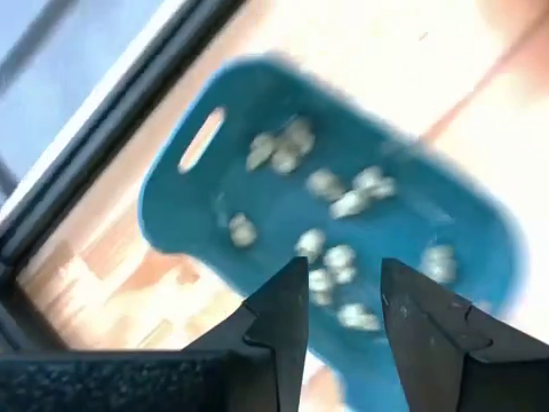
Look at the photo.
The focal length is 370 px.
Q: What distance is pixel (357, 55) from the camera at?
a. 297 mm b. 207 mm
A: b. 207 mm
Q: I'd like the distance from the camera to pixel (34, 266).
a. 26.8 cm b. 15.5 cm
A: a. 26.8 cm
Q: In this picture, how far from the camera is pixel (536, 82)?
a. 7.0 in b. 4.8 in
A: a. 7.0 in
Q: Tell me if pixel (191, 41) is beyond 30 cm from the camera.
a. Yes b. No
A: b. No
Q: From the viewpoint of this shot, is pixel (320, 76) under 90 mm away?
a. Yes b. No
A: b. No
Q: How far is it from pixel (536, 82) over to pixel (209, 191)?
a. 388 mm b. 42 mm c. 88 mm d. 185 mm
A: d. 185 mm
